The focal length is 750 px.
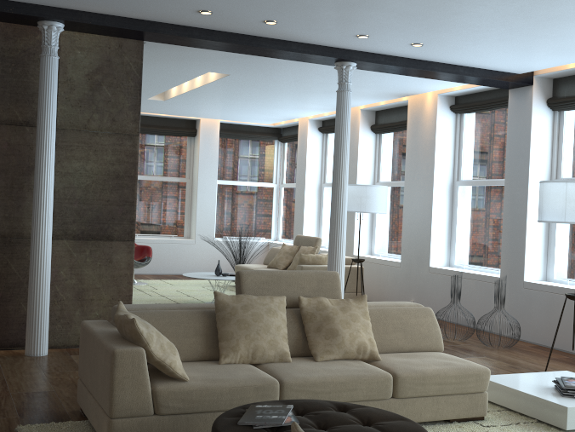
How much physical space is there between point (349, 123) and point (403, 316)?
9.18 ft

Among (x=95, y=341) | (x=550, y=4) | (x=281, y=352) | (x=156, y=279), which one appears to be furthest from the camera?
(x=156, y=279)

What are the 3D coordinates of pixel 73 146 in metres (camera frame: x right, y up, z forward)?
(-1.96, 0.63, 6.88)

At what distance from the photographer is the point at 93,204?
274 inches

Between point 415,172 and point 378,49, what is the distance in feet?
11.1

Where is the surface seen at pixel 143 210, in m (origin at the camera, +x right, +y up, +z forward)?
(-2.76, 0.10, 14.38)

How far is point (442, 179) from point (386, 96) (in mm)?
1412

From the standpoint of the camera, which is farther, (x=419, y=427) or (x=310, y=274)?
(x=310, y=274)

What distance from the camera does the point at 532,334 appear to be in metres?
8.48

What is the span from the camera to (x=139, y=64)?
23.3 ft

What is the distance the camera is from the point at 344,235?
7765 mm

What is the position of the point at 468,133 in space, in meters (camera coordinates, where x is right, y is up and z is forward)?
(2.43, 1.11, 10.19)

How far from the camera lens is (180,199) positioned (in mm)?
14693

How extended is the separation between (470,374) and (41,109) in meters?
4.14

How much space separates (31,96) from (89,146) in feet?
2.19

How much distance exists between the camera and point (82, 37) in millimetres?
6877

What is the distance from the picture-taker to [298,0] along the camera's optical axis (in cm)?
586

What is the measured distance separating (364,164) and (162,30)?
233 inches

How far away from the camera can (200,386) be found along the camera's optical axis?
4.24 meters

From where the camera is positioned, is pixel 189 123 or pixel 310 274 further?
pixel 189 123

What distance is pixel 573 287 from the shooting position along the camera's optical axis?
8095mm

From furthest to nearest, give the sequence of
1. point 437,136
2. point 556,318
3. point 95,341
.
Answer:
1. point 437,136
2. point 556,318
3. point 95,341

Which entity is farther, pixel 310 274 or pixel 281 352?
pixel 310 274
